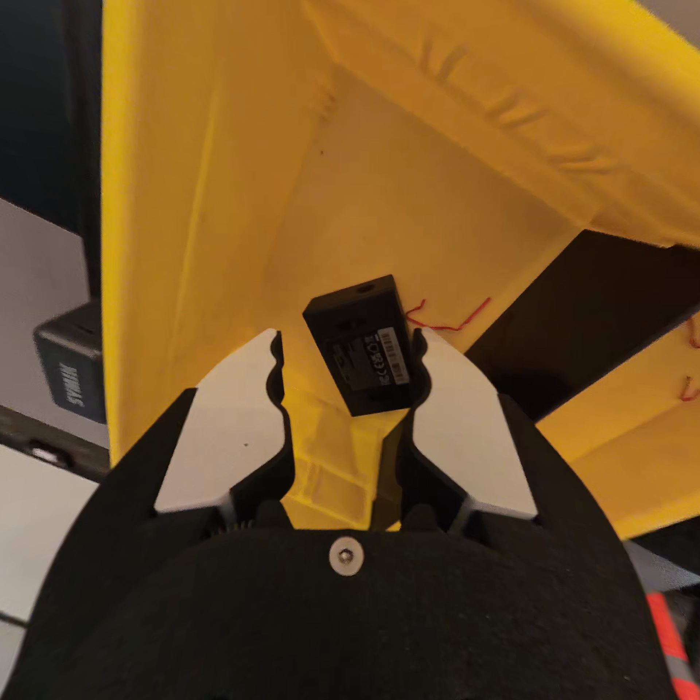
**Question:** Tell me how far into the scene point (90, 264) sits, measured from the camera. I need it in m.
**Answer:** 0.207 m.

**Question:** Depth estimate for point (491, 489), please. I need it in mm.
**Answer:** 64 mm.

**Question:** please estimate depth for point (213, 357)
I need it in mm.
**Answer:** 177 mm.

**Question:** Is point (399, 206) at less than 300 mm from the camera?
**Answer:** Yes.

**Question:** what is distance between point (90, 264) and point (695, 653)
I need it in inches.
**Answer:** 91.2 in.

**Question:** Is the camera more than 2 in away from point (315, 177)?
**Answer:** Yes.

